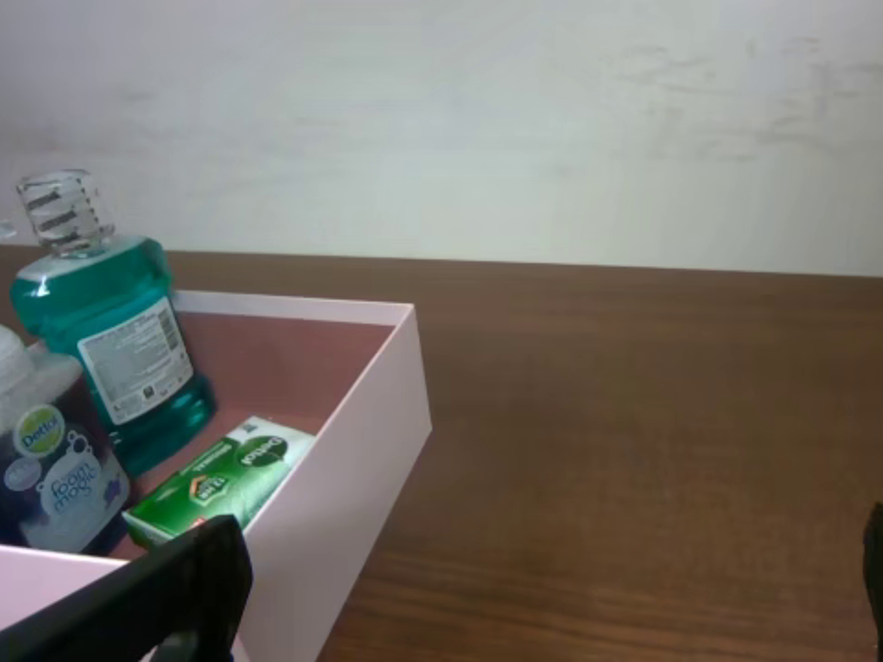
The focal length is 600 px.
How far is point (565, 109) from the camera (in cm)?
55.5
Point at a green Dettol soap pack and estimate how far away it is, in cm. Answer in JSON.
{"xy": [230, 479], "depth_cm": 31.4}
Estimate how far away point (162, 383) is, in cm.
36.0
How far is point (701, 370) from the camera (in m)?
0.445
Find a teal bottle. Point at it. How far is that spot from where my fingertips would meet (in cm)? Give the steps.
Where the fingertips would meet: at (532, 548), depth ≈ 9.5 cm
Teal bottle: at (91, 293), depth ≈ 31.3 cm
Forward = object depth - fingertip depth = 31.3 - 9.5 = 21.8 cm
Right of the fingertips ≈ -23.4 cm
Down from the fingertips ≈ -5.4 cm
Distance = √(forward² + right² + down²) = √(21.8² + (-23.4)² + (-5.4)²) = 32.4 cm
